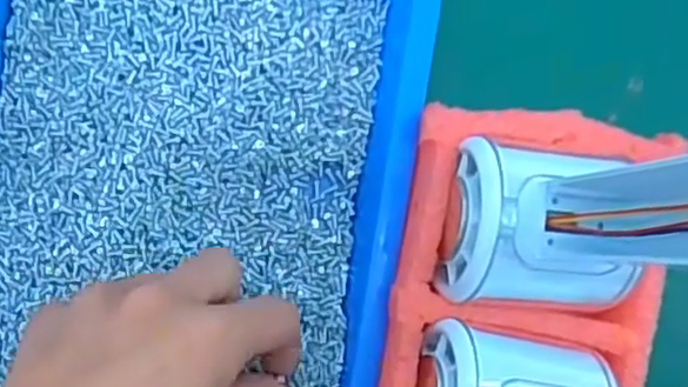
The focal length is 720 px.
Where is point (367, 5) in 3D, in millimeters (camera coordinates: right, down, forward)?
(7, -71, 294)

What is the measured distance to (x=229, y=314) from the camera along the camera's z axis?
0.702ft

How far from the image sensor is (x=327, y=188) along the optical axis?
0.291 m

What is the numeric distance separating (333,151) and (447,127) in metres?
0.047

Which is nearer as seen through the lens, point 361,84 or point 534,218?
point 534,218

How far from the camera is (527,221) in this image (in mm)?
240

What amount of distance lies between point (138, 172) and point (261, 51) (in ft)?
0.221

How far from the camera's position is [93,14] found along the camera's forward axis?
0.273 m

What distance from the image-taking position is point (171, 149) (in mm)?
277

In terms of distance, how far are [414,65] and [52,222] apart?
14.8 cm

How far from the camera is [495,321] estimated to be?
0.265 metres

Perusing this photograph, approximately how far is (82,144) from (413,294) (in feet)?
0.448

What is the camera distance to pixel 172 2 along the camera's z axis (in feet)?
0.924

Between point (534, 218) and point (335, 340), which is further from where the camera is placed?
point (335, 340)

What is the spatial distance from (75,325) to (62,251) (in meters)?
0.057

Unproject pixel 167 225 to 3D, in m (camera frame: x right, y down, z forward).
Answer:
(-0.069, 0.012, 0.272)

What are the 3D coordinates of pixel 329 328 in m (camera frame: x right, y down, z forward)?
(-0.006, 0.053, 0.281)

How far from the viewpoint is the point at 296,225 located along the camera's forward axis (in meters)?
0.286

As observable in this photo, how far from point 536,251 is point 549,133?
0.052m

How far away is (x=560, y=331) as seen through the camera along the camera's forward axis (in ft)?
0.885
